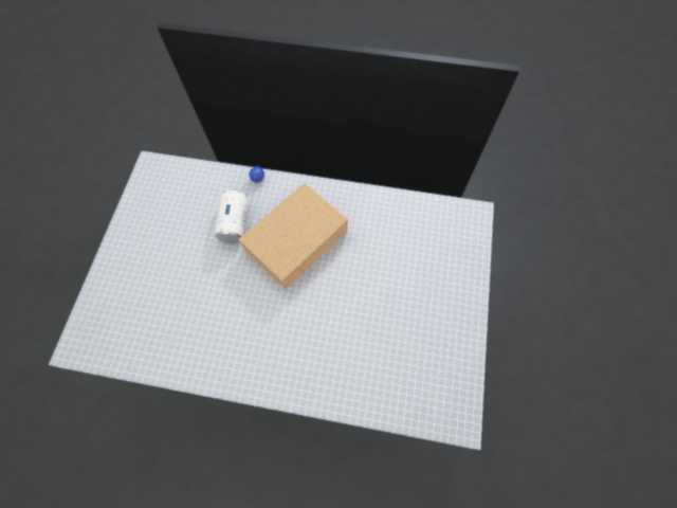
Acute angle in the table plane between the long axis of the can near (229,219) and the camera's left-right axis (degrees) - 88°
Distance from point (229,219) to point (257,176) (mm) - 155mm
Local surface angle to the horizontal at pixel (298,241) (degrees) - 0°
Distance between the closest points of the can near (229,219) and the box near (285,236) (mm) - 13mm
